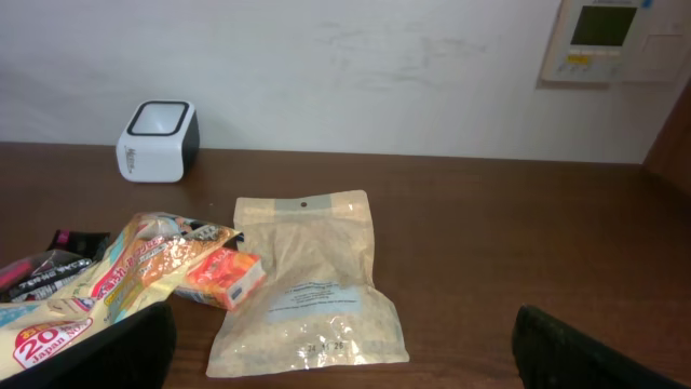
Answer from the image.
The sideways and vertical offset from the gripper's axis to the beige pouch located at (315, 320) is 2.1 cm to the left and 12.6 cm down.
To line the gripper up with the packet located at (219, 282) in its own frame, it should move 10.4 cm to the left and 11.9 cm down.
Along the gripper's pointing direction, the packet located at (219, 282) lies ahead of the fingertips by 16.4 cm.
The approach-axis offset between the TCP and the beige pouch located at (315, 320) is 12.9 cm.
